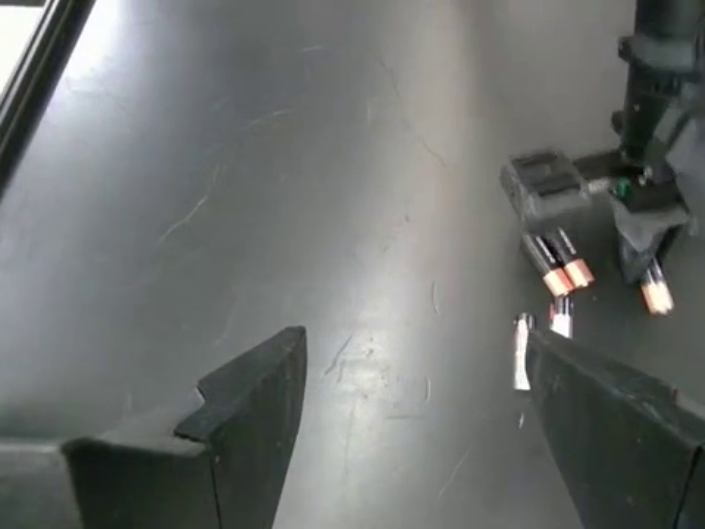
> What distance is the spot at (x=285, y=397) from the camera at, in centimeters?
Around 8.9 cm.
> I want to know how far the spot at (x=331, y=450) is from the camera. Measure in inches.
Maybe 14.0 in.
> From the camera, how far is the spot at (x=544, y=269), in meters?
Looks like 0.340 m.
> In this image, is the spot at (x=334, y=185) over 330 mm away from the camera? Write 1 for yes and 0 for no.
1
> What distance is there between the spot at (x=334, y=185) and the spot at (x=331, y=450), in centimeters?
I get 21.9 cm.
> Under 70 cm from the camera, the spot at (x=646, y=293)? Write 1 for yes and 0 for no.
1
